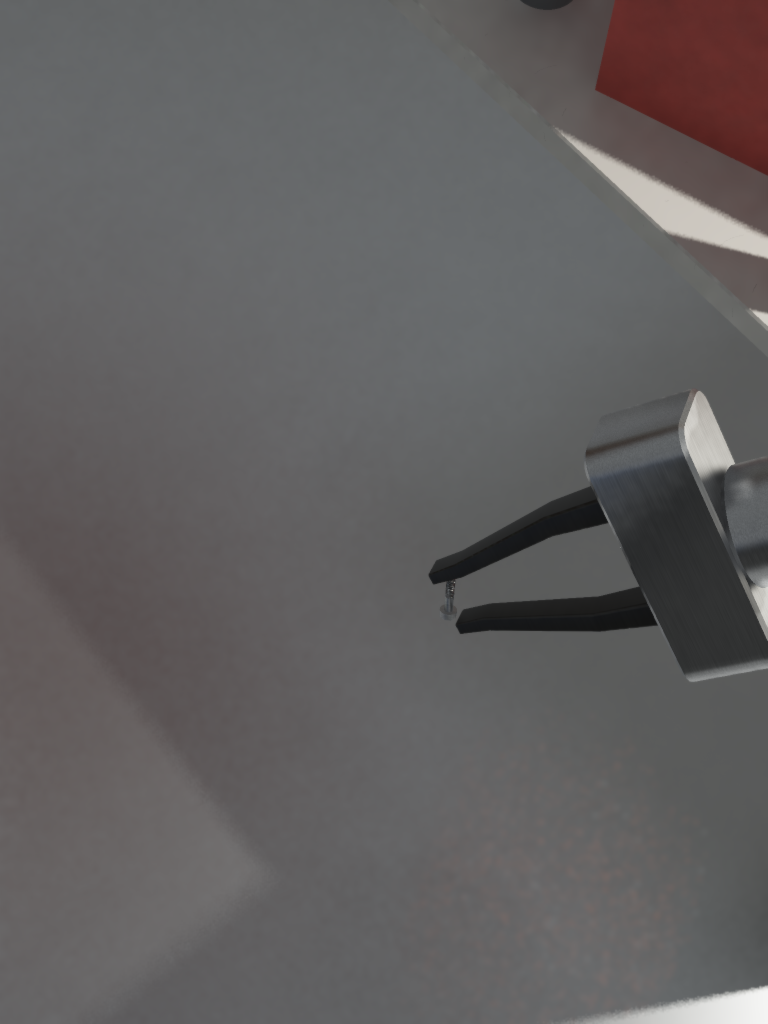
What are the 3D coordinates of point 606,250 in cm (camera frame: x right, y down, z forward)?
(29.3, -34.5, 190.9)

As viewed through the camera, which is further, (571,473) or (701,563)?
(571,473)

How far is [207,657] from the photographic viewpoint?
5.462 feet

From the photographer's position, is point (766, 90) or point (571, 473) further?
point (571, 473)

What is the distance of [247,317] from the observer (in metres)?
1.855

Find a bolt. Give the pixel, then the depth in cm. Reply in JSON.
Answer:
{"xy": [448, 608], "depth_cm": 78.9}

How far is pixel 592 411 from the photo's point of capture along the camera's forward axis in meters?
1.808

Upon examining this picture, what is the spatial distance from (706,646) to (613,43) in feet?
1.969

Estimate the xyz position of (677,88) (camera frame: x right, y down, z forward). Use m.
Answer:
(0.229, -0.330, 1.129)

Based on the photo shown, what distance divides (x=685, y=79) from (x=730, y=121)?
0.048m

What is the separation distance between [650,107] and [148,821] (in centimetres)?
91.8

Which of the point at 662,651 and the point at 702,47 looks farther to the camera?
the point at 662,651

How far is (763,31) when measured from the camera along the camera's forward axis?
1.036 m

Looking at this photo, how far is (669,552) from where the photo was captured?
0.690 m

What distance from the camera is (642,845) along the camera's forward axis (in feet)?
5.200

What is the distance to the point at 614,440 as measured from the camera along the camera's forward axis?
26.84 inches

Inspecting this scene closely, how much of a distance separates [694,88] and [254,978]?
0.985m

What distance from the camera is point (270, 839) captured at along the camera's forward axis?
5.184 feet
